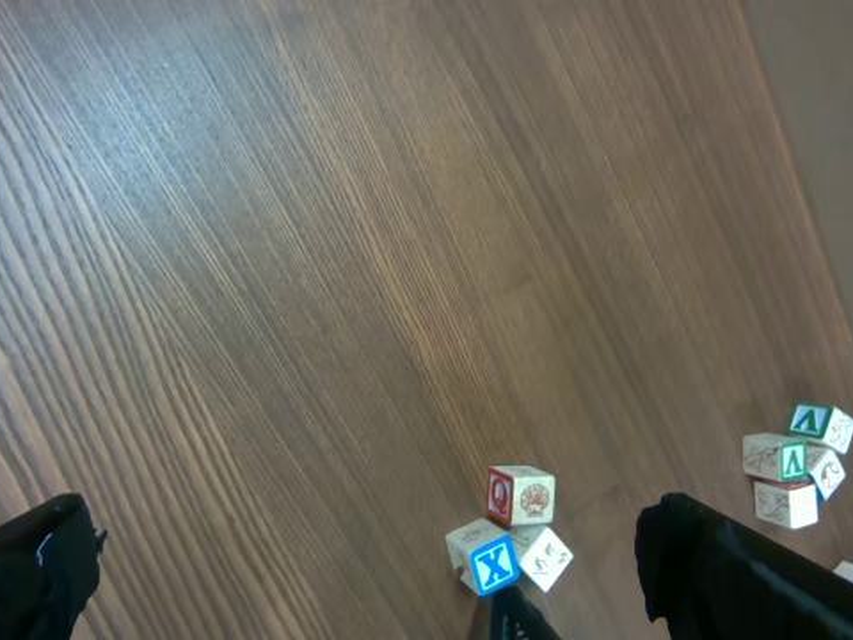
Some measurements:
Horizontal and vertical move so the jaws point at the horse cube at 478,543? 62 millimetres to the right / 198 millimetres down
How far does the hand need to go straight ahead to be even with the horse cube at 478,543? 180 millimetres
